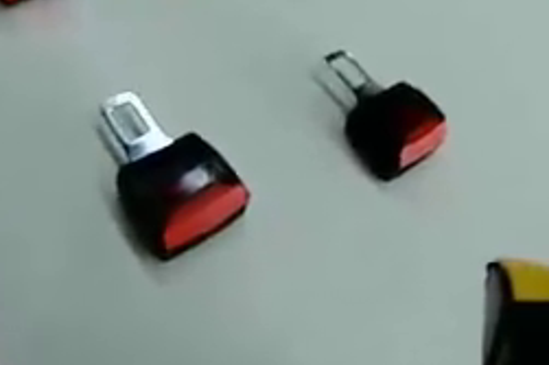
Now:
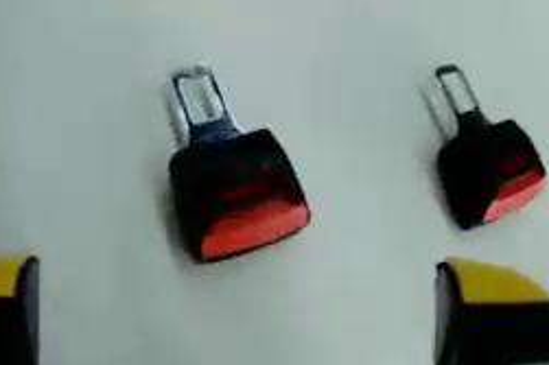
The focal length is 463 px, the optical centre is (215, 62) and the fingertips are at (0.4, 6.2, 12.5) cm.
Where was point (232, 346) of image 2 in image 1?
[214, 324]
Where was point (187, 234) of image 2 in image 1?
[146, 238]
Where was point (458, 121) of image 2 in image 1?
[354, 94]
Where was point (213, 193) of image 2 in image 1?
[161, 194]
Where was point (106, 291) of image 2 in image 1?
[88, 303]
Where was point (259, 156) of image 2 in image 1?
[192, 156]
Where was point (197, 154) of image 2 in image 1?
[138, 166]
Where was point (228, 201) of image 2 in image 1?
[175, 196]
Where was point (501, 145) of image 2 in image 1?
[399, 104]
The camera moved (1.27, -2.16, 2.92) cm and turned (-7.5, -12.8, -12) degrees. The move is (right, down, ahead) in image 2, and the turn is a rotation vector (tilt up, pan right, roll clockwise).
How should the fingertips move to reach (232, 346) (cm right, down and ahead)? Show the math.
Same point in image 1: (214, 324)
Lens distortion: too large to triangulate
Depth by eye: about 15.9 cm
Right of the camera: about 0.7 cm
Down from the camera: about 11.3 cm
From the fingertips = (right, down, depth) - fingertips = (0.7, 11.3, 15.9) - (0.4, 6.2, 12.5) = (0.3, 5.1, 3.4) cm
Would the fingertips close on that exact spot? no
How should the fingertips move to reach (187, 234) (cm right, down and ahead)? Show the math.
Same point in image 1: (146, 238)
Lens distortion: large, but it has little effect on this depth
Without the rotation = (146, 238) rotated by (7.5, 12.8, 12) degrees = (223, 163)
Shift in y = 163 - 234 = -71 px
Pixels from centre = 163 - 62 = 101 px
Depth = (focal length * move down - pixels from centre * move ahead) / shift = (463 * (-2.16) - 101 * 2.92) / (-71) = (-1000.08 - 294.92) / (-71) = -1295 / (-71) = 18.2 cm
Right of the camera: about -1.2 cm
Down from the camera: about 7.2 cm
From the fingertips = (right, down, depth) - fingertips = (-1.2, 7.2, 18.2) - (0.4, 6.2, 12.5) = (-1.6, 1.0, 5.7) cm
Would the fingertips close on that exact spot? no
